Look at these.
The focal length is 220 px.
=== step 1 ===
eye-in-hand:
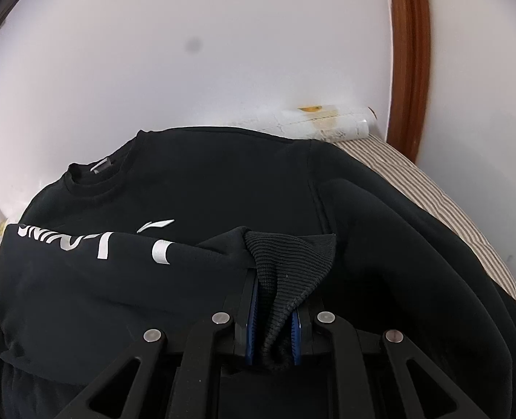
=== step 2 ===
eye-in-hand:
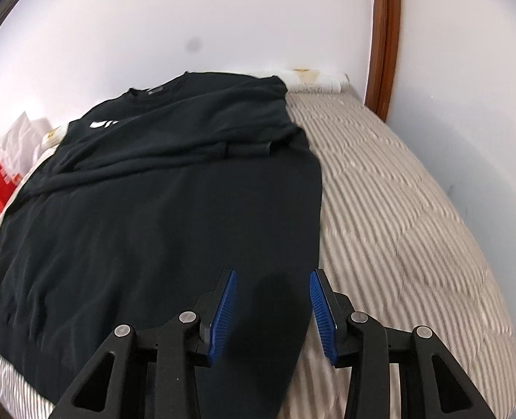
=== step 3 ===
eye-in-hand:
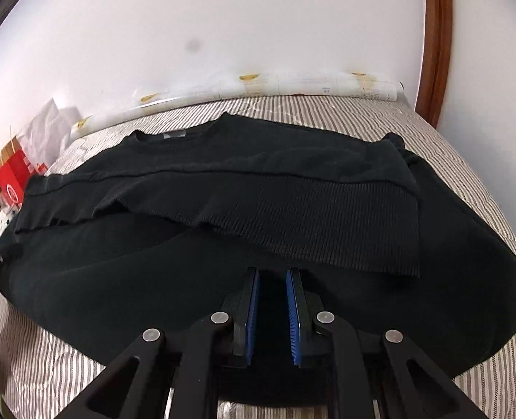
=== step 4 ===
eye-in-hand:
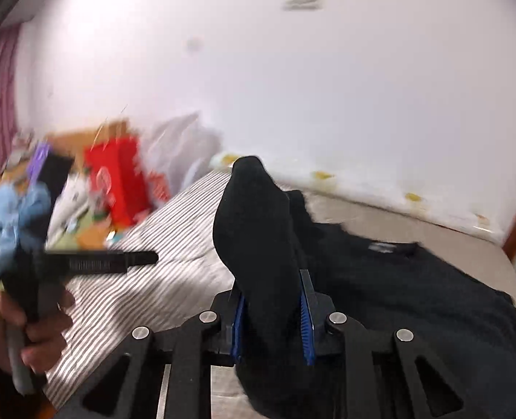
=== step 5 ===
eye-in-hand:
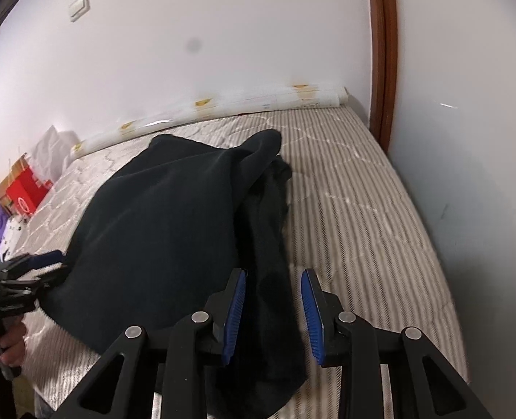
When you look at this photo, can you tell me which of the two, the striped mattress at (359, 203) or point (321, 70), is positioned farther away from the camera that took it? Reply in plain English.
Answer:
Comparing how far the striped mattress at (359, 203) and point (321, 70) are from the camera, the farther is point (321, 70).
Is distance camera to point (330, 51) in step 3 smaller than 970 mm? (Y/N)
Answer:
Y.
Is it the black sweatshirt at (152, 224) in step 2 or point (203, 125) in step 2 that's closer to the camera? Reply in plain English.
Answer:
The black sweatshirt at (152, 224) in step 2 and point (203, 125) in step 2 differ in depth, and the closer of them is the black sweatshirt at (152, 224) in step 2.
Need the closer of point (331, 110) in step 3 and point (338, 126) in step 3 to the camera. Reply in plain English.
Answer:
Of the two, point (331, 110) in step 3 and point (338, 126) in step 3, the one nearest the camera is point (338, 126) in step 3.
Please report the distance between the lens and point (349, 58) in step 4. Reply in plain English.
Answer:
Point (349, 58) in step 4 appears at a camera distance of 411 mm.
